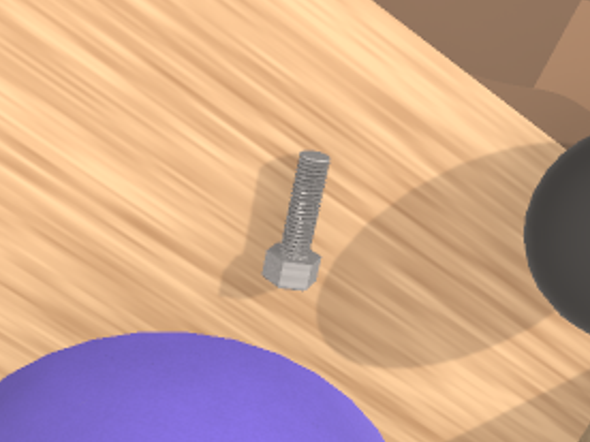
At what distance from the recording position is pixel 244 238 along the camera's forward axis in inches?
7.88

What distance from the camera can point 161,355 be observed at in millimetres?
197

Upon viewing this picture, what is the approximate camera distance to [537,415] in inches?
8.88

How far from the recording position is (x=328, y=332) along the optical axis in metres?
0.211

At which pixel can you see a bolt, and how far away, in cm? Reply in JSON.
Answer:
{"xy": [300, 227], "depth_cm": 19.3}
